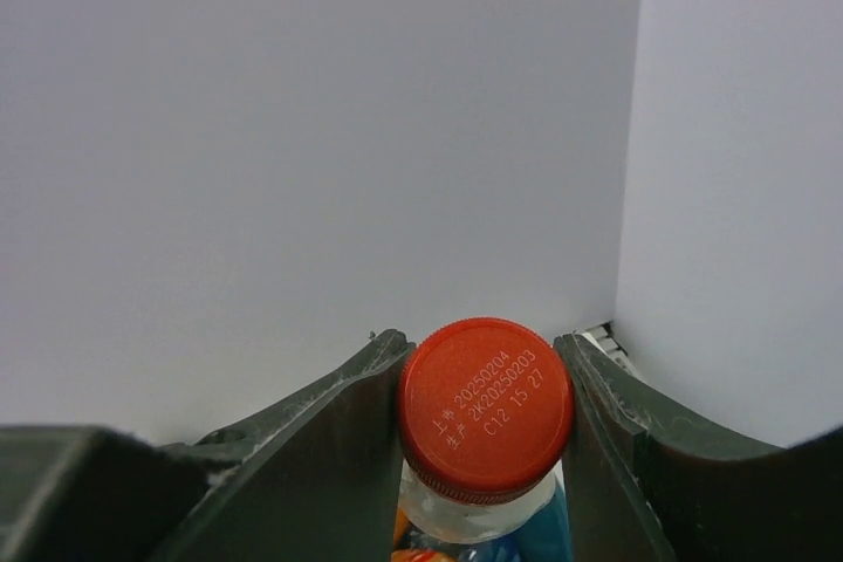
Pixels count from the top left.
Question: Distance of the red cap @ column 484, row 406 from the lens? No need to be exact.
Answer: It's 0.10 m away.

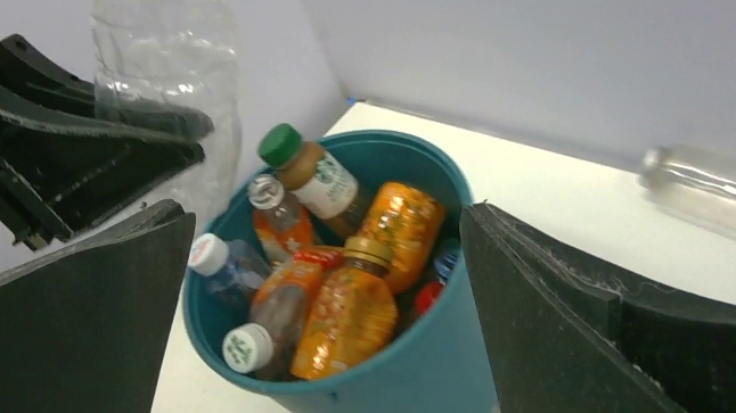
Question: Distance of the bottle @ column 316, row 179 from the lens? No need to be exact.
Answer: It's 0.44 m away.

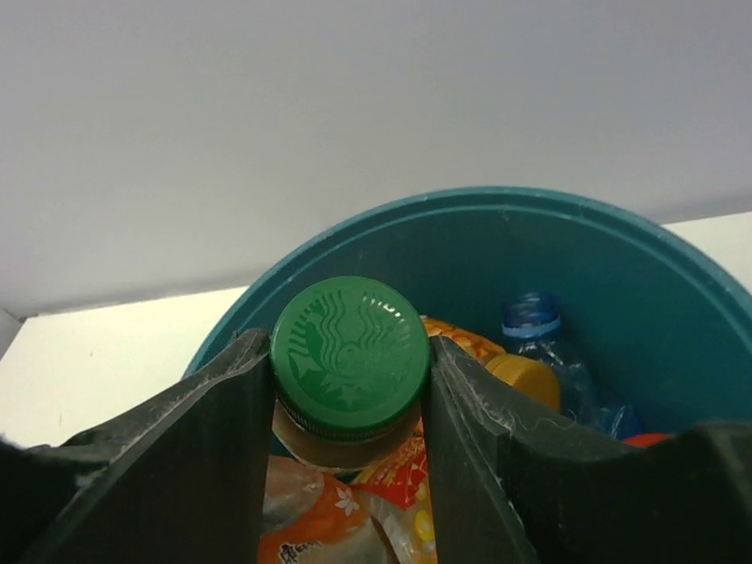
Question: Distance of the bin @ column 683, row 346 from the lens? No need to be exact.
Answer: It's 0.21 m away.

